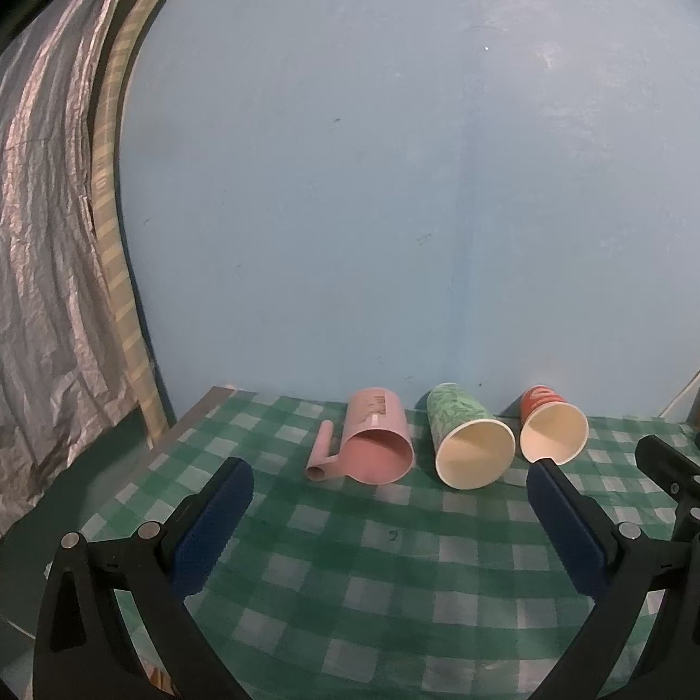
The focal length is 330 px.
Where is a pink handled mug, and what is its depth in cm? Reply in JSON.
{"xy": [377, 453], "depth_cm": 35.2}
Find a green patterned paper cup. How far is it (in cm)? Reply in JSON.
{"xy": [475, 448], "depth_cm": 36.3}
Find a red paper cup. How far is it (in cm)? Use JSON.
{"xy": [553, 431], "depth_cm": 39.9}
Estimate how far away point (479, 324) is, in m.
0.421
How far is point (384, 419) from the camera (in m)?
0.320
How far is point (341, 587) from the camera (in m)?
0.214
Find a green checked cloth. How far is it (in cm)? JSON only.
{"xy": [412, 587], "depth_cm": 21.9}
